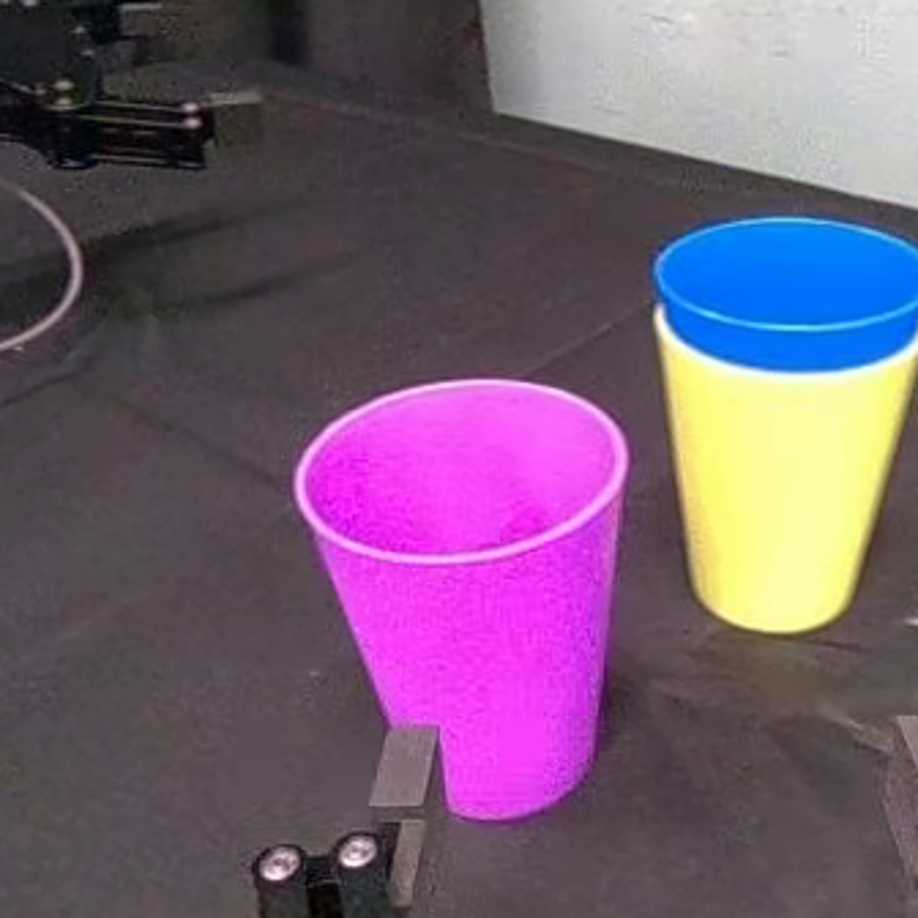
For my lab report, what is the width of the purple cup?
The purple cup: about 5.4cm.
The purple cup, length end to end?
Around 9.3cm, longest side.
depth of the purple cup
Its depth is about 25.1cm.
